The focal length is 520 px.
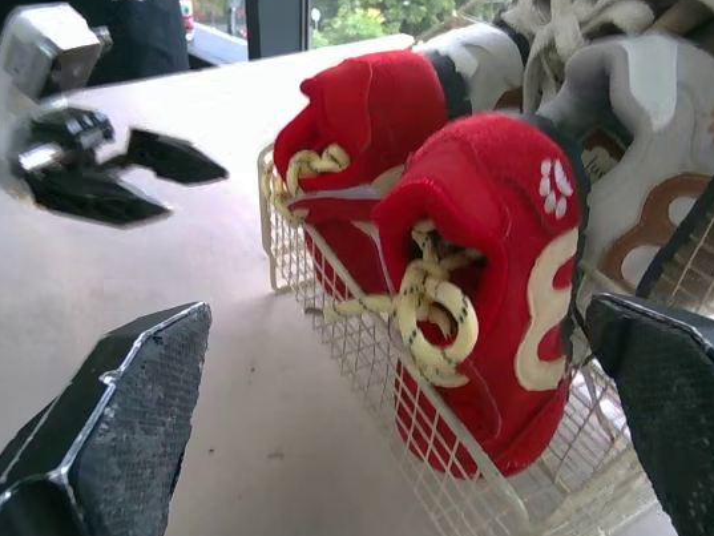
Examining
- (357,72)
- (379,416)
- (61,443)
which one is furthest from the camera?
(379,416)

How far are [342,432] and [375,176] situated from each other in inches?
5.75

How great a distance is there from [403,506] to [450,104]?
0.195 meters

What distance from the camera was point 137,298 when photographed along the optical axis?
36.0 cm

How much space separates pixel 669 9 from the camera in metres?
0.194

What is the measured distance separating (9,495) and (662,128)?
7.14 inches

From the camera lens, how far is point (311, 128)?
23.3 centimetres

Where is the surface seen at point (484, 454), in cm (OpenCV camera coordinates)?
(4.4, 6.5, 18.1)

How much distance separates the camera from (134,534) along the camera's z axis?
0.226ft

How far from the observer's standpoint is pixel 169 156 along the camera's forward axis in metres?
0.337

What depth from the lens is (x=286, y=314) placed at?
0.352 meters

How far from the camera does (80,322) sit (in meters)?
0.342

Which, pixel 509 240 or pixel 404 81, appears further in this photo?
pixel 404 81

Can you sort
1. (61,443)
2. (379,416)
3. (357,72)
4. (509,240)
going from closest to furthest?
(61,443), (509,240), (357,72), (379,416)

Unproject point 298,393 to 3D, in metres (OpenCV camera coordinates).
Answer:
(-0.035, 0.073, 0.307)

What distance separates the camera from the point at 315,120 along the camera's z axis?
0.230 m

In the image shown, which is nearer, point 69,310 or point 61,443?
point 61,443

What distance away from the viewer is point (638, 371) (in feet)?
0.283

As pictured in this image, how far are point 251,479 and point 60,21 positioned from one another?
0.271 meters

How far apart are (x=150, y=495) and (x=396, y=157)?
0.575 feet

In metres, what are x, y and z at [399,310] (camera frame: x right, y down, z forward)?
(0.013, 0.013, 0.164)

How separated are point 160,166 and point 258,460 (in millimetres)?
197

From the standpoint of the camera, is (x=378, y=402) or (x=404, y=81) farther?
(x=378, y=402)
